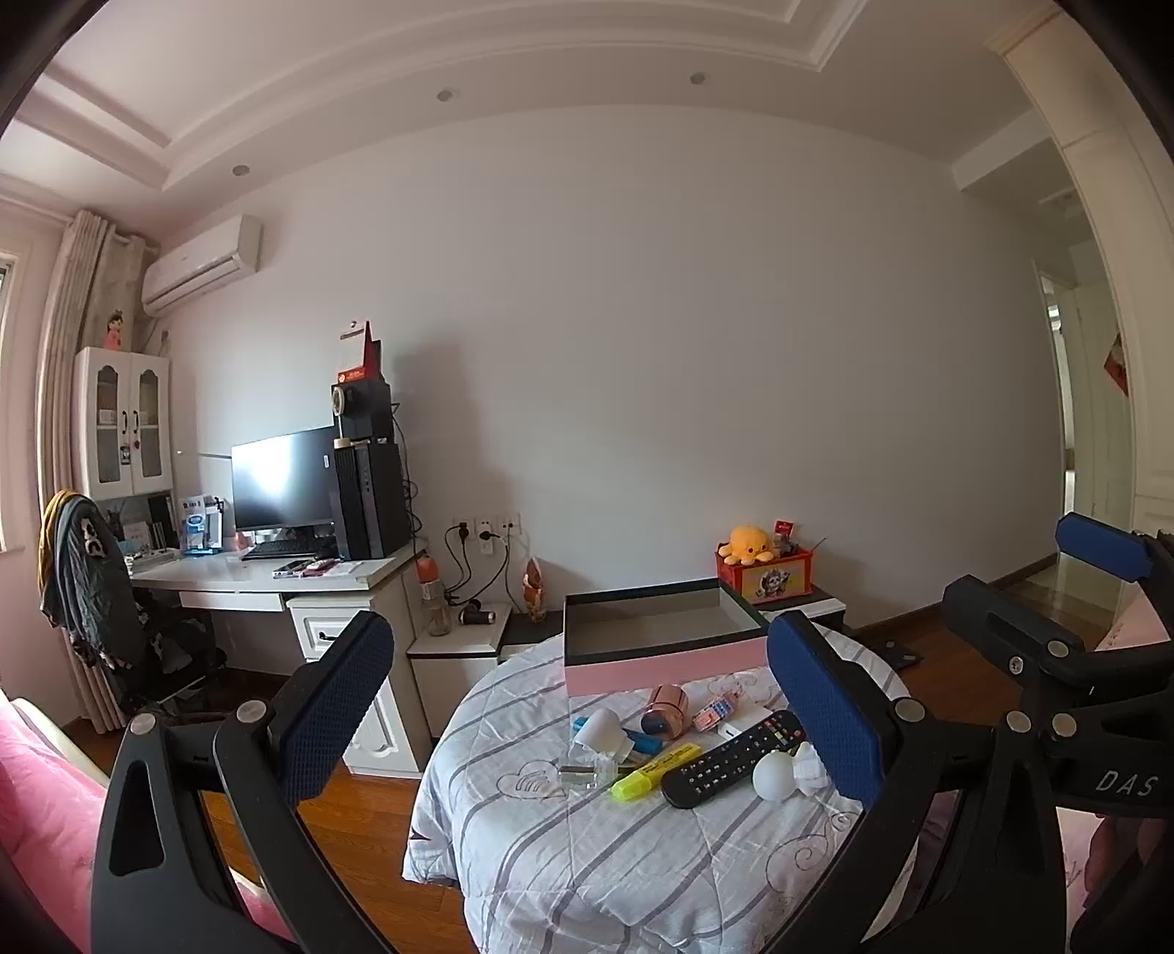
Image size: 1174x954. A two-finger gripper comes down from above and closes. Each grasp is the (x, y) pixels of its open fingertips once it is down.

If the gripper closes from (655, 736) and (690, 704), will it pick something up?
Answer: Yes

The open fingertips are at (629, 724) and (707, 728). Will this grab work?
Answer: No

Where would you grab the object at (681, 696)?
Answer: [[633, 718], [701, 714]]

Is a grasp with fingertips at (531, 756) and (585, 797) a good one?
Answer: No

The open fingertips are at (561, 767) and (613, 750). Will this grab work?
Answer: No

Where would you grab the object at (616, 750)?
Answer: [[569, 740], [630, 762]]

